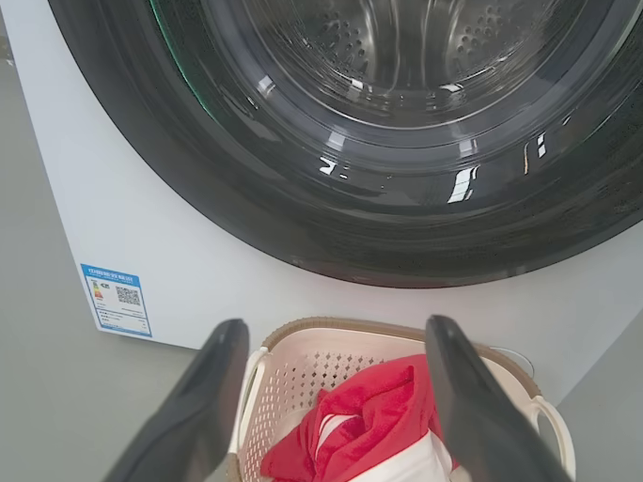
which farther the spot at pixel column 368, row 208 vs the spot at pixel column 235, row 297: The spot at pixel column 235, row 297.
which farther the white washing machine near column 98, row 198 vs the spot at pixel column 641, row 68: The white washing machine near column 98, row 198.
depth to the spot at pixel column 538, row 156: 15.1 inches.
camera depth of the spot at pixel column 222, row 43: 14.7 inches.
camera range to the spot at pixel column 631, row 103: 13.5 inches.
